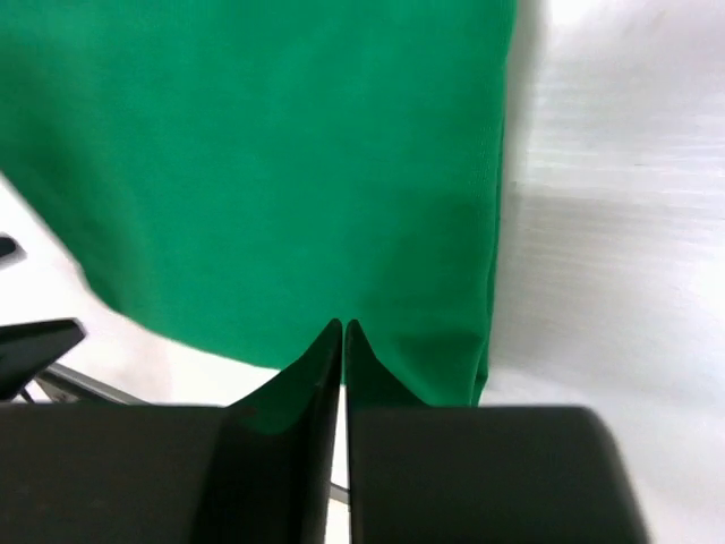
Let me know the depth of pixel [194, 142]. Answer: Close to 161 mm.
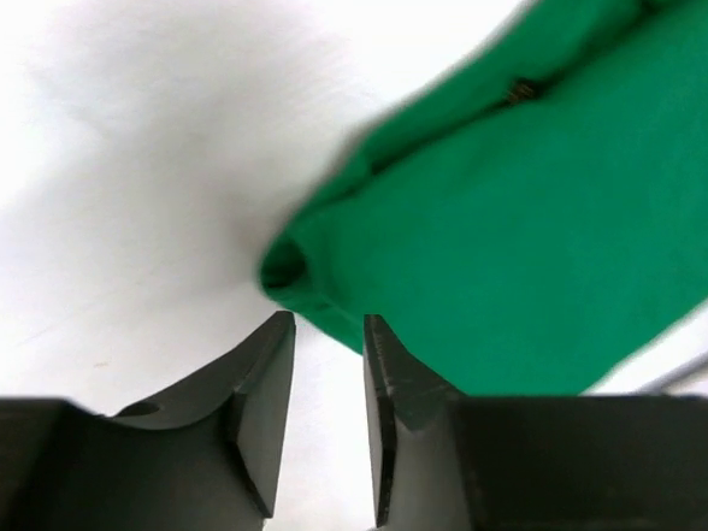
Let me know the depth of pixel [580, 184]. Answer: Close to 215 mm.
